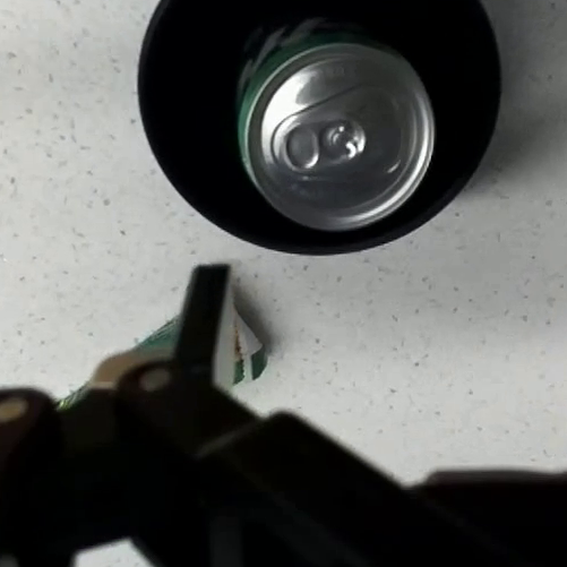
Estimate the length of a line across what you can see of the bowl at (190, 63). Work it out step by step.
Real span ≈ 12.5 cm
Opposite edges: (142, 117), (497, 46)
Span in pixels = √((497 − 142)² + (117 − 46)²) = 362 px
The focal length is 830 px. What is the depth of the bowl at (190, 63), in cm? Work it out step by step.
Distance from the camera = focal length × real span / span in pixels = 830 × 12.5 / 362 = 28.7 cm
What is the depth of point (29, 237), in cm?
38.0
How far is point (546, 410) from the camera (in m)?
0.432
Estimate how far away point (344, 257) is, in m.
0.385
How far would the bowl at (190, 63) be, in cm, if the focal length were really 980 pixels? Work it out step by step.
Distance from the camera = focal length × real span / span in pixels = 980 × 12.5 / 362 = 33.8 cm
